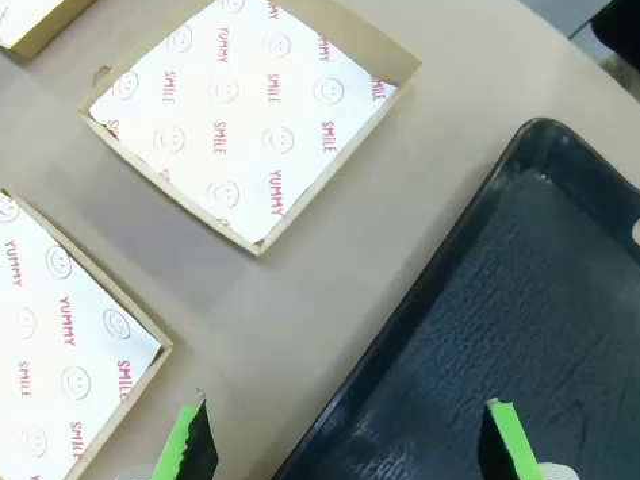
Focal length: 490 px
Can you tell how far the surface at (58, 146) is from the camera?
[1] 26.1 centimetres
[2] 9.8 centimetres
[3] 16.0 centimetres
[1] 26.1 centimetres
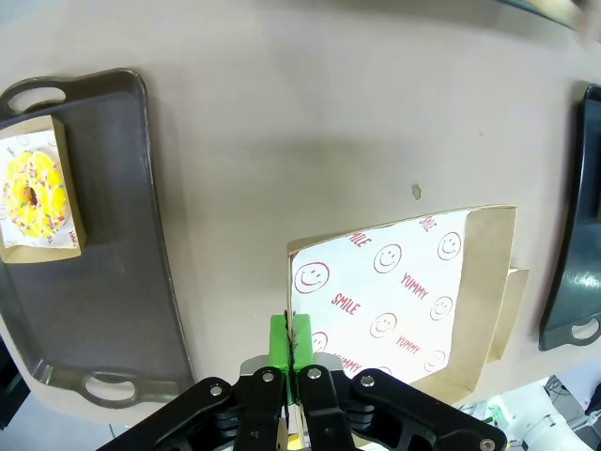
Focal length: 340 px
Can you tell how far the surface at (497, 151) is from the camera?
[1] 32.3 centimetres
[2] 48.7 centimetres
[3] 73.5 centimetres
[1] 32.3 centimetres
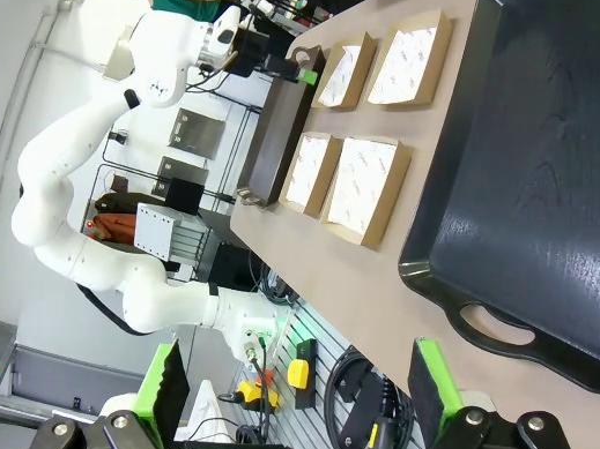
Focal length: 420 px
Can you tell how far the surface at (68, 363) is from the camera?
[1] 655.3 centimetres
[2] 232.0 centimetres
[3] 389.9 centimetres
[3] 389.9 centimetres
